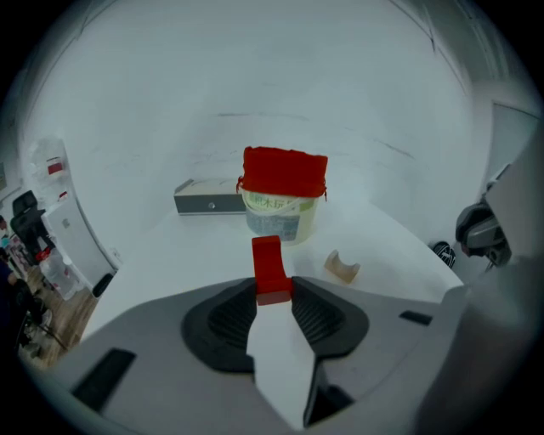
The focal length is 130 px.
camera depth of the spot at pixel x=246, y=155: 9 inches
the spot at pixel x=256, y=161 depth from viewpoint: 8 inches
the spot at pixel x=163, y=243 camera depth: 10 inches
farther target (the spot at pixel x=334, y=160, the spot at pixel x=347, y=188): the spot at pixel x=347, y=188
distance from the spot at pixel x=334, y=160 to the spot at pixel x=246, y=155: 17 inches
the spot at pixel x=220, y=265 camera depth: 9 inches
